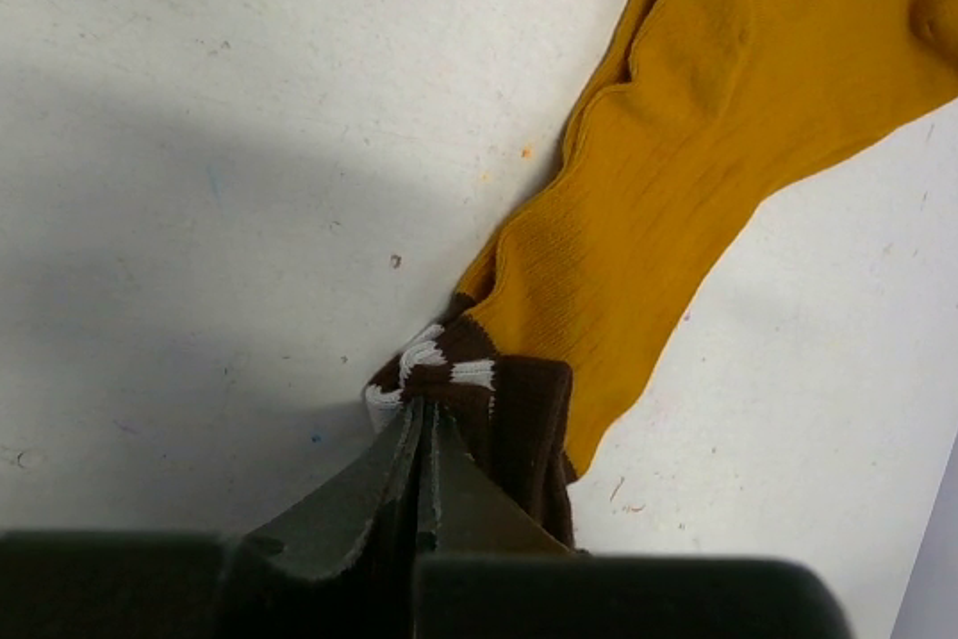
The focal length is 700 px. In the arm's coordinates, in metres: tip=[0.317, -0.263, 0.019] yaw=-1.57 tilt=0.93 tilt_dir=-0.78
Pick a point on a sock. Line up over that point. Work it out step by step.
Sock: at (768, 54)
Going straight down, the gripper lands at: (397, 408)
Error right in the picture ≈ 0.131 m
Error up in the picture ≈ 0.084 m
Picture right, in the arm's axes = (cos(yaw), sin(yaw)) = (cos(-1.57), sin(-1.57)) = (0.001, -1.000)
Picture up, in the arm's axes = (-sin(yaw), cos(yaw)) = (1.000, 0.001)
Move = error right * picture right + error up * picture up = 0.131 * (0.001, -1.000) + 0.084 * (1.000, 0.001) = (0.084, -0.131) m
New position = tip + move = (0.317, -0.263) + (0.084, -0.131) = (0.401, -0.394) m
Length of the move = sqrt(0.084^2 + (-0.131)^2) = 0.156 m
Lined up to begin with (within 0.02 m)? 0.156 >= 0.02, so no
